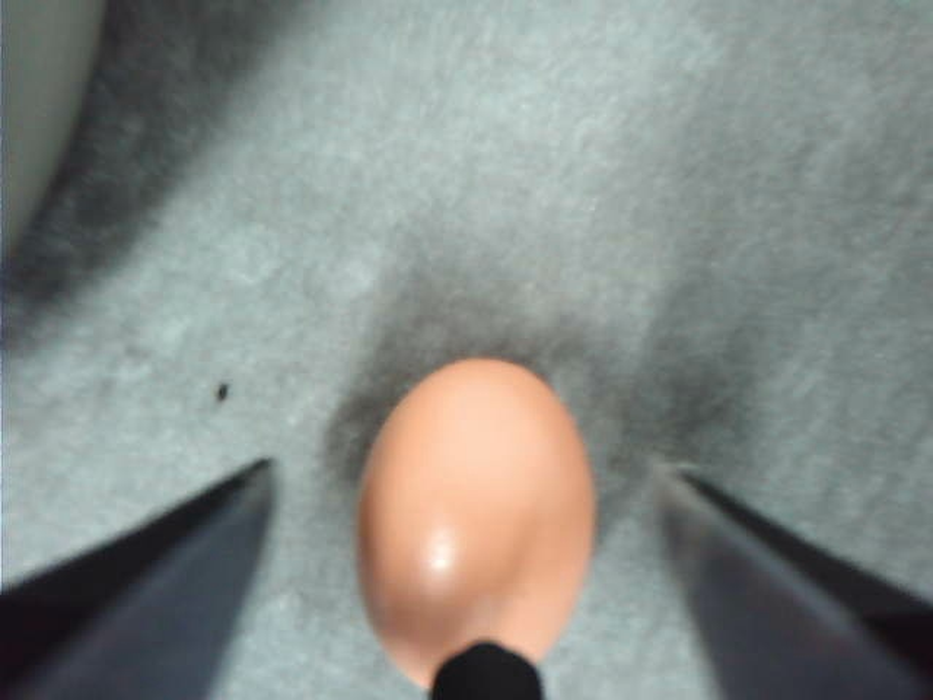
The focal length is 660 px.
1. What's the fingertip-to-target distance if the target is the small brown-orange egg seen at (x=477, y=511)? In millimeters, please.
It's 26 mm.
